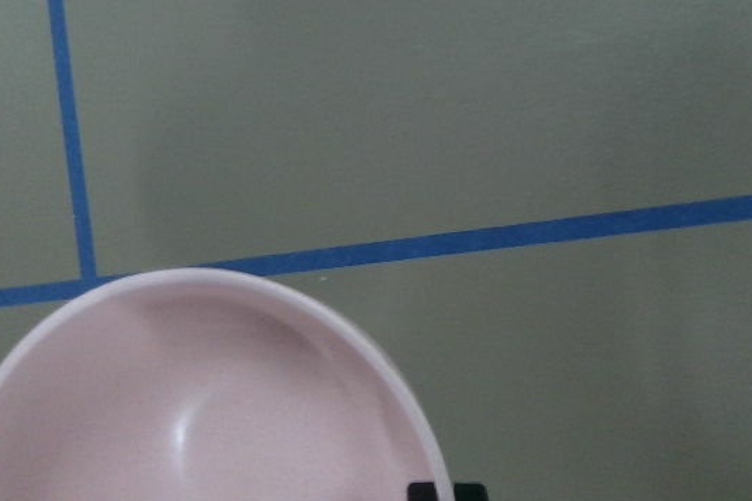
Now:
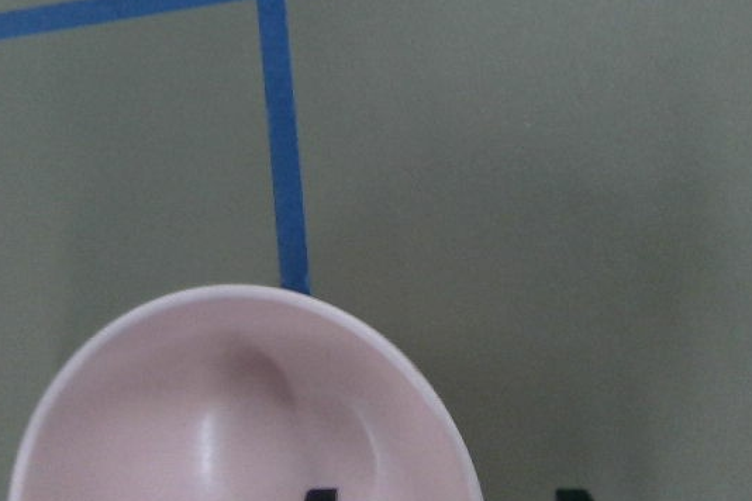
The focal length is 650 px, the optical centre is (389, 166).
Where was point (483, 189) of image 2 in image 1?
hidden
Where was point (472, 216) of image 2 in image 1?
hidden
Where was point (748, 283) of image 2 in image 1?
out of view
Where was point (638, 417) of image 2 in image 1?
out of view
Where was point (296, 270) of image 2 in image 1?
hidden
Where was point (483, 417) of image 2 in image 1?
out of view
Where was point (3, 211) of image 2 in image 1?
out of view
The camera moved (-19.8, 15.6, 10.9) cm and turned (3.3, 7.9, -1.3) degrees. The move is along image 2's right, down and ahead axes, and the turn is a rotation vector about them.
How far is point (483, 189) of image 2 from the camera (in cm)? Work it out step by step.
In image 1: hidden, so can't triangulate
Depth by eye ≈ 20.6 cm
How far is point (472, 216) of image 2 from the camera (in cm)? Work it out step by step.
In image 1: hidden, so can't triangulate
Depth by eye ≈ 20.6 cm
